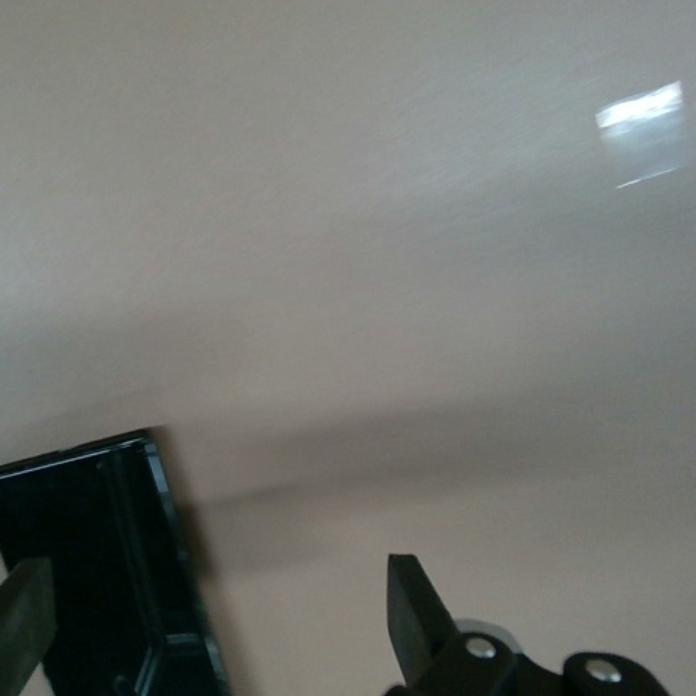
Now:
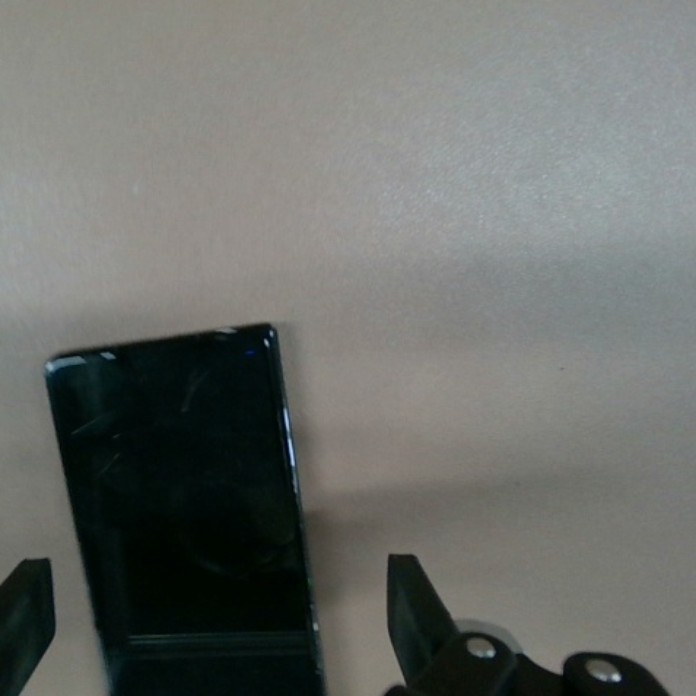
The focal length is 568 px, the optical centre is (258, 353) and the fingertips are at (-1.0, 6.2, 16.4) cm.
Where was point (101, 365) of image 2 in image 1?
[19, 483]
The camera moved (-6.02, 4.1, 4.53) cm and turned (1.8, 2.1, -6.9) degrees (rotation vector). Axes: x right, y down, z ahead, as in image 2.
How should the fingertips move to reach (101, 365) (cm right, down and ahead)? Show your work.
In image 1: (19, 483)
Lens distortion: small
Without the rotation = (19, 483) rotated by (-1.8, -2.1, 6.9) degrees = (-23, 472)
Parallax in x = -23 - 101 = -124 px
Pixels from centre = -23 - 258 = -281 px
Depth = (focal length * move right - pixels from centre * move ahead) / parallax = (568 * (-6.02) - (-281) * 4.53) / (-124) = (-3419.36 - (-1272.93)) / (-124) = -2146.43 / (-124) = 17.3 cm
Right of the camera = (x - centre x) * depth / focal length = (101 - 258) * 17.3 / 568 = -4.8 cm
Down from the camera = (y - centre y) * depth / focal length = (365 - 353) * 17.3 / 568 = 0.4 cm
Offset = (right, down, depth) - fingertips = (-4.8, 0.4, 17.3) - (-1.0, 6.2, 16.4) = (-3.8, -5.8, 0.9) cm
Would closing now pinch that exact spot? no
